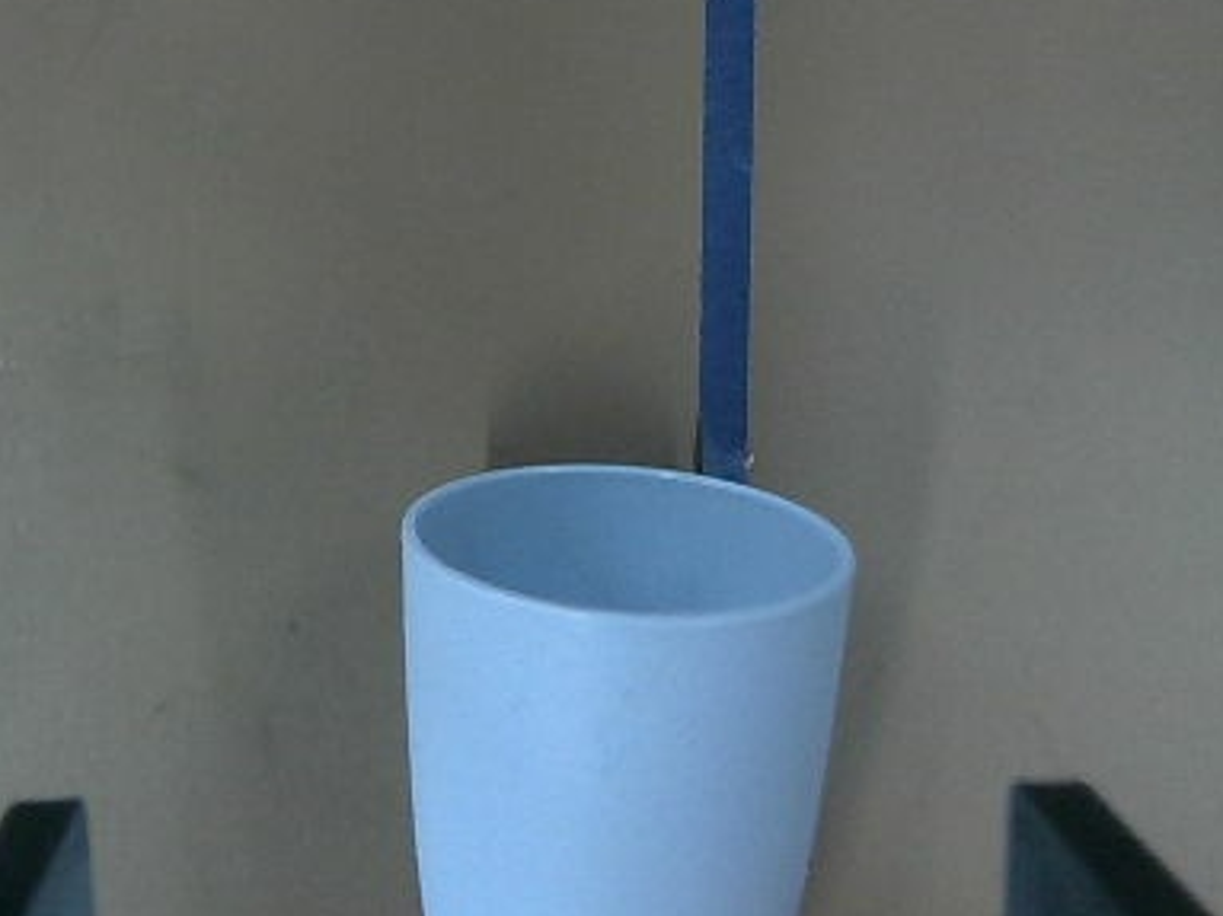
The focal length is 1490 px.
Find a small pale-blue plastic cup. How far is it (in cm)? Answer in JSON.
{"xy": [624, 633], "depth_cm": 22.1}
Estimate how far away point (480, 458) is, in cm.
29.6
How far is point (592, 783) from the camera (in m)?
0.229
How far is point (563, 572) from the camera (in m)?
0.292
